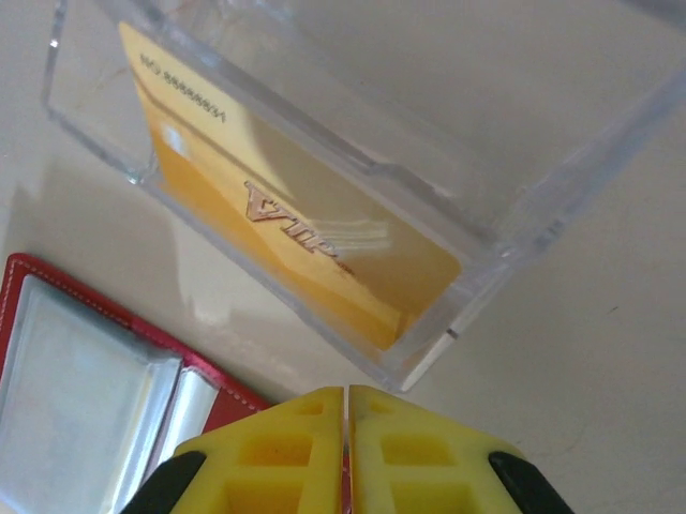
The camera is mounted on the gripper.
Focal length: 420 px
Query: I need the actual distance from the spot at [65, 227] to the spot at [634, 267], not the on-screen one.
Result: 184 mm.
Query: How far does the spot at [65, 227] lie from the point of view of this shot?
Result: 157 mm.
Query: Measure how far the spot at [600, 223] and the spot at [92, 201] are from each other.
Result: 162 mm.
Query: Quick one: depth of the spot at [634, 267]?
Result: 103 mm.
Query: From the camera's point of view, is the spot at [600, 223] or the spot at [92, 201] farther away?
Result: The spot at [92, 201].
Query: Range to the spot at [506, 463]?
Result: 60 mm.
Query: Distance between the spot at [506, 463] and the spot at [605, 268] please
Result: 68 mm.
